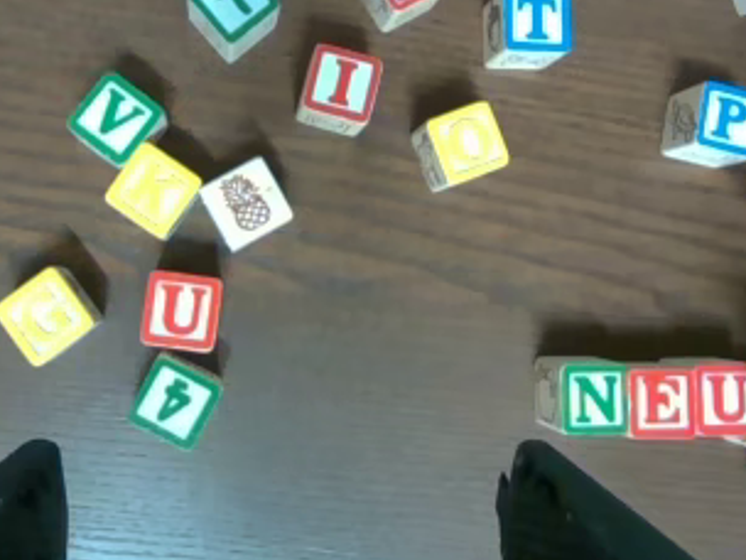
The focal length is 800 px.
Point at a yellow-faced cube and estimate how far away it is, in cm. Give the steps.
Location: (155, 187)
Endpoints: (122, 168), (184, 212)
Span in pixels = √((184 − 122)² + (212 − 168)²) = 76 px
True span ≈ 3.2 cm
Distance from the camera = focal length × true span ÷ span in pixels = 800 × 3.2 ÷ 76 = 33.7 cm
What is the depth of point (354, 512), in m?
0.355
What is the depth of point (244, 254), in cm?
36.2
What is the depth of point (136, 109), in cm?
33.4
